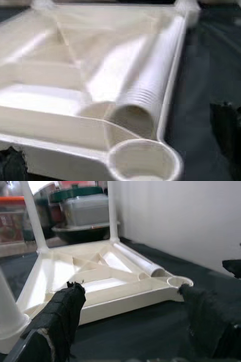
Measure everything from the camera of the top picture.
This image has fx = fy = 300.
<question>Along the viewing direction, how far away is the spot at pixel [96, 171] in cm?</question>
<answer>~22 cm.</answer>
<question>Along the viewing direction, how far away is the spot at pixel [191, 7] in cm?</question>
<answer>~67 cm.</answer>
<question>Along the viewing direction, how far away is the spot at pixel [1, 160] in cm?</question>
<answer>~8 cm.</answer>
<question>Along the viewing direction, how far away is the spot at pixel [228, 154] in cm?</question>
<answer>~9 cm.</answer>
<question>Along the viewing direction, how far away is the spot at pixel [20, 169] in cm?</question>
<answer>~9 cm.</answer>
